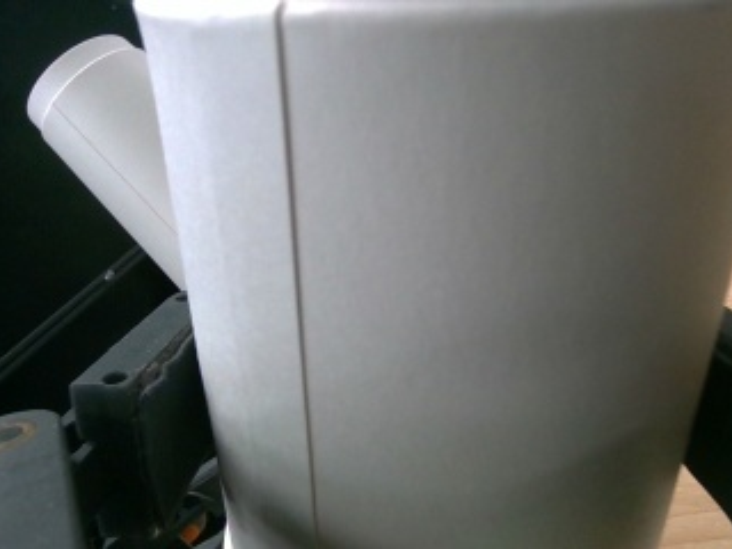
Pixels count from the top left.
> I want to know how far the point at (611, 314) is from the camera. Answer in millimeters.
approximately 52 mm
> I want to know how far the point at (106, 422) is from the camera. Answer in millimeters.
approximately 65 mm
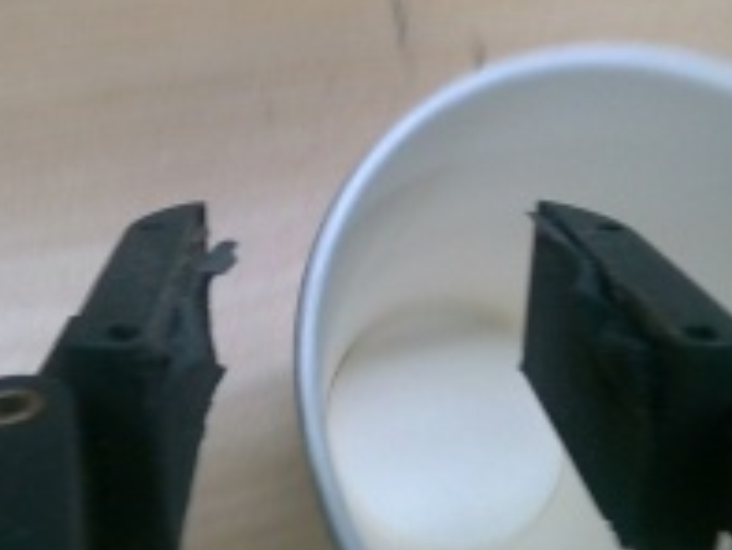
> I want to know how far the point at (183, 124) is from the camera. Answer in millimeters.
approximately 217 mm
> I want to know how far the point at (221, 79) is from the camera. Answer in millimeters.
approximately 221 mm
